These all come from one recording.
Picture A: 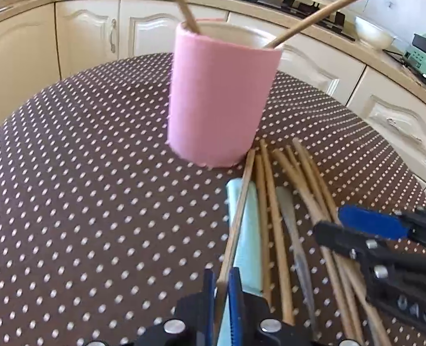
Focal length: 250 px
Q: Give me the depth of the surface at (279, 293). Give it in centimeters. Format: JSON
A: {"value_cm": 14.7}
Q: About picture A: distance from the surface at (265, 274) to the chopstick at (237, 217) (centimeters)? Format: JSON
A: {"value_cm": 4.4}
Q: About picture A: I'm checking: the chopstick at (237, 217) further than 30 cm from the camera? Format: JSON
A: {"value": false}
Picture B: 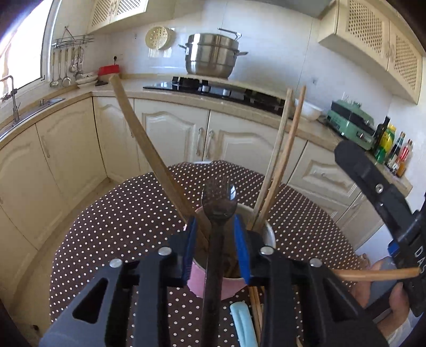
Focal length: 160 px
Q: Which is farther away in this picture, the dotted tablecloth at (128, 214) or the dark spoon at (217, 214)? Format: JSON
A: {"value": "dotted tablecloth"}
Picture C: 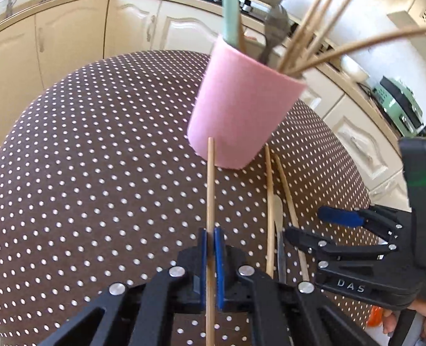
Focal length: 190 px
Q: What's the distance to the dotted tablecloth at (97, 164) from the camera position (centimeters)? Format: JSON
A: {"value_cm": 13.9}
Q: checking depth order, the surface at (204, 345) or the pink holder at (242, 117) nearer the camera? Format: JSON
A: {"value": "surface at (204, 345)"}
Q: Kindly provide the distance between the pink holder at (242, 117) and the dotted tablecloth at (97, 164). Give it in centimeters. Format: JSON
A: {"value_cm": 12.4}
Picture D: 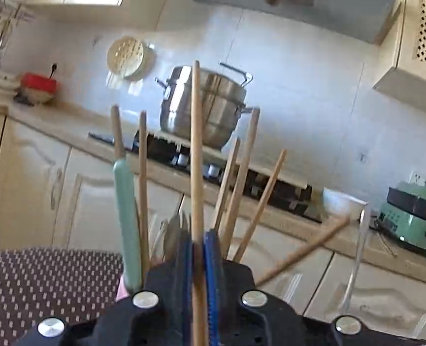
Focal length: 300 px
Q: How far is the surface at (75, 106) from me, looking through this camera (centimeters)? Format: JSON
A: {"value_cm": 156.8}
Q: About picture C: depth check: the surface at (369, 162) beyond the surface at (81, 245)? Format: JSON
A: {"value": true}
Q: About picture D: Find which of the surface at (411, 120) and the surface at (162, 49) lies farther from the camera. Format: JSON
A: {"value": "surface at (162, 49)"}
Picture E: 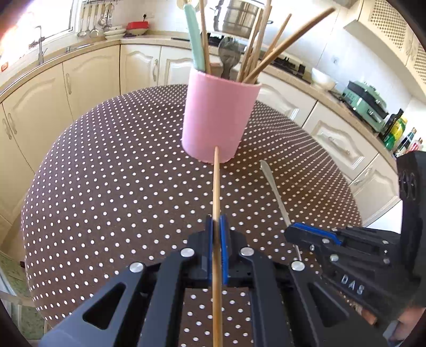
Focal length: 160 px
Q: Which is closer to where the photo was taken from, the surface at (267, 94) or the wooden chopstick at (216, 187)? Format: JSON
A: {"value": "wooden chopstick at (216, 187)"}
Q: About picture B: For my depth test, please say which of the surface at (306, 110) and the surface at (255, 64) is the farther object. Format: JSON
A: {"value": "surface at (255, 64)"}
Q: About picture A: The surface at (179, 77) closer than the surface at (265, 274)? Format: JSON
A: {"value": false}
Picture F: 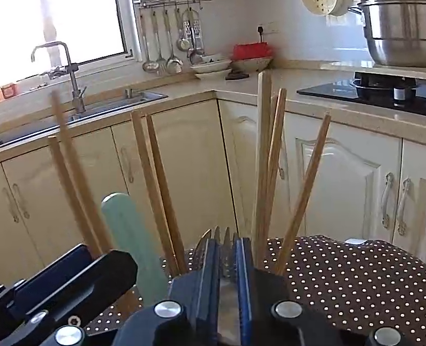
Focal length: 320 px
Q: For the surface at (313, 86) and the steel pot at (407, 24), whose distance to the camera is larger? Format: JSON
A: {"value": "surface at (313, 86)"}
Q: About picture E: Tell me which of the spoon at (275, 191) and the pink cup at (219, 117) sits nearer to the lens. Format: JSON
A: {"value": "pink cup"}
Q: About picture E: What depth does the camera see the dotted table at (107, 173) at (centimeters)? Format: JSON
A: {"value_cm": 16.3}
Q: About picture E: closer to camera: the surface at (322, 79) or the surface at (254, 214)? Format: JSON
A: {"value": "surface at (254, 214)"}
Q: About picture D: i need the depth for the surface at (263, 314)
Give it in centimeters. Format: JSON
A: {"value_cm": 7.7}
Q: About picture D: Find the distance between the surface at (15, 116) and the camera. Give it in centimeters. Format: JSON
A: {"value_cm": 95.9}
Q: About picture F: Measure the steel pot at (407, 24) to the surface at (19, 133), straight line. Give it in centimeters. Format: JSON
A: {"value_cm": 157.9}
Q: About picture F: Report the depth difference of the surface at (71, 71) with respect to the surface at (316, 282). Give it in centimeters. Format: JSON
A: {"value_cm": 101.2}
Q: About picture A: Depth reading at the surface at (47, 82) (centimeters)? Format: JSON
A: {"value_cm": 98.6}
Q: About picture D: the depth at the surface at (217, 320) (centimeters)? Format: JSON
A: {"value_cm": 7.7}
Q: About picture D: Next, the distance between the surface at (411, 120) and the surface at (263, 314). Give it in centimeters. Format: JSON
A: {"value_cm": 133.2}
